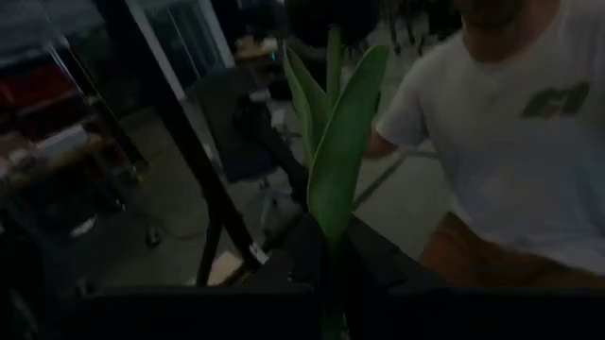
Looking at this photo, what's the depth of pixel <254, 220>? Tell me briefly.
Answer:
The camera is separated from pixel <254, 220> by 2.51 m.
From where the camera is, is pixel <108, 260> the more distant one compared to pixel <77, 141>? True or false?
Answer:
true
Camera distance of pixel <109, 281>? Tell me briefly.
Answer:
Pixel <109, 281> has a depth from the camera of 2.34 m.
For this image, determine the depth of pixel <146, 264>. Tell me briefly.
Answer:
The distance between the lens and pixel <146, 264> is 2.38 m.
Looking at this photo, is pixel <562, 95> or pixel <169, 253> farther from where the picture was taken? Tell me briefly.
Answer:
Of the two, pixel <562, 95> and pixel <169, 253>, the farther is pixel <169, 253>.
